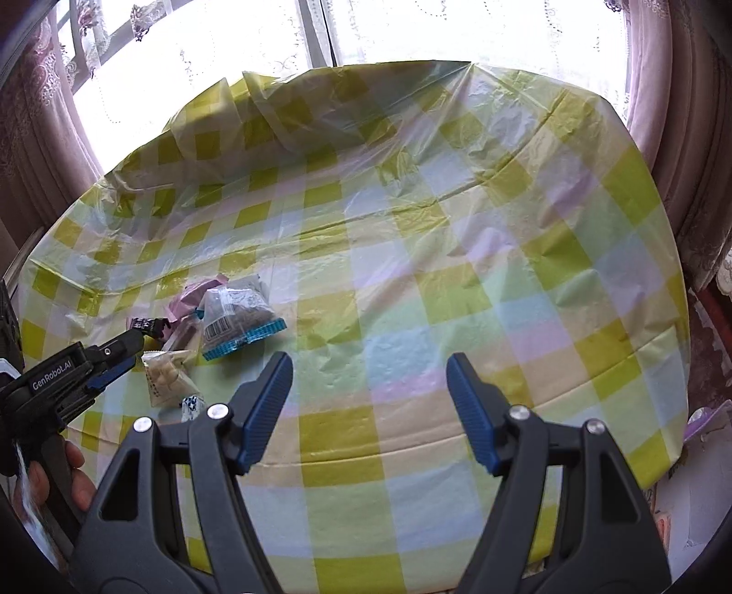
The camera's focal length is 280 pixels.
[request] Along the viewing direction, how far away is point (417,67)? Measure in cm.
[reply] About 38.3 centimeters.
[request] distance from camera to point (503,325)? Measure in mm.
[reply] The depth is 209 millimeters.
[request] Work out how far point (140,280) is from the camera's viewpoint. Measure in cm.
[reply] Somewhere near 34.6 centimeters.
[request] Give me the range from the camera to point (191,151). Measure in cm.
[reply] Roughly 42.0 centimeters from the viewpoint.
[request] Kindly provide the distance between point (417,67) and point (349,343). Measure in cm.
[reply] They're about 47.1 centimeters apart.
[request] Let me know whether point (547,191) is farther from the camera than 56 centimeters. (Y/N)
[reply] N
